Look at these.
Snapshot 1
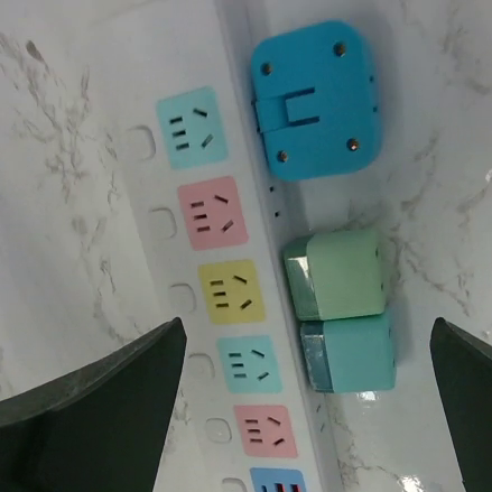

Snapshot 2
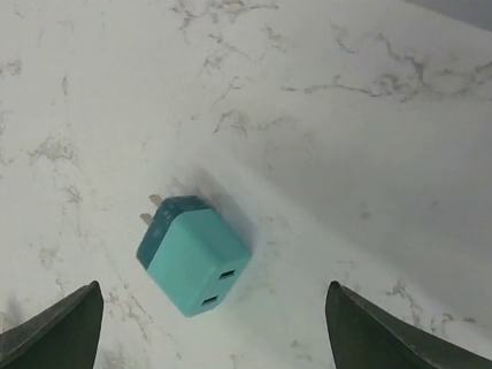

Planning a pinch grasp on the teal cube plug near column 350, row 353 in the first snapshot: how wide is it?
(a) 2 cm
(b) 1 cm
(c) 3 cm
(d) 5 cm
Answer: d
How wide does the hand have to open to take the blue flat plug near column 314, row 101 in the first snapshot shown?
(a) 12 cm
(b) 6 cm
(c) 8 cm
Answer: b
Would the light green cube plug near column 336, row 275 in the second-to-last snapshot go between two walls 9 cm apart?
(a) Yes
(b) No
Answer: a
